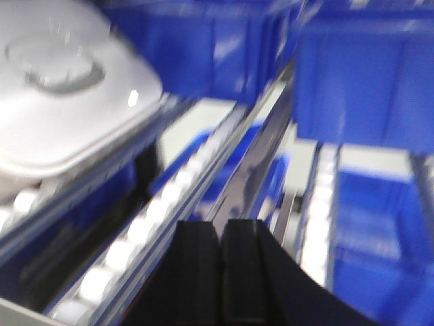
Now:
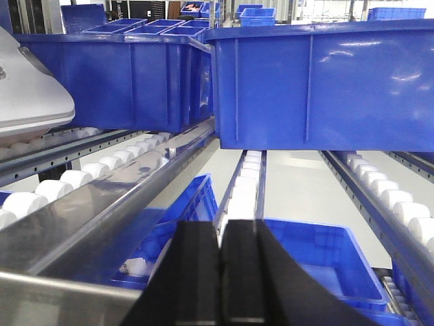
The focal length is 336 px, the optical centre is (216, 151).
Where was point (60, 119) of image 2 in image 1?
[151, 110]
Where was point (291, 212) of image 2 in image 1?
hidden
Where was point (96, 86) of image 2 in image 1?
[177, 61]
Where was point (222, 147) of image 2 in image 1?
[298, 136]
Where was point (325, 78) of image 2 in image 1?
[419, 80]
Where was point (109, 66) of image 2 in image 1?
[189, 42]
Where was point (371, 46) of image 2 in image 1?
out of view
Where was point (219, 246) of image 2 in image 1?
on the gripper
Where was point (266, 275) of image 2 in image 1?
on the gripper
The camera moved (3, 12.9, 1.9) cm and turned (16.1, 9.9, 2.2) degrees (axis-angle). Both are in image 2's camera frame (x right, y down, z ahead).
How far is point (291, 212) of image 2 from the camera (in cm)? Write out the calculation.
Same point in image 1: hidden, so can't triangulate
Estimated depth ≈ 214.6 cm
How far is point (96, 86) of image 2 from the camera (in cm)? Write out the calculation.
Same point in image 1: (177, 61)
Lens distortion: small
Without the rotation = (177, 61) rotated by (-16.1, -9.9, -2.2) degrees = (117, 159)
Shift in y = 159 − 86 = 73 px
Pixels from centre = 159 − 151 = 8 px
Depth = (focal length × move down − pixels from centre × move ahead) / shift = (336 × 12.9 − 8 × 1.9) / 73 = (4334.4 − 15.2) / 73 = 4319.2 / 73 = 59.2 cm
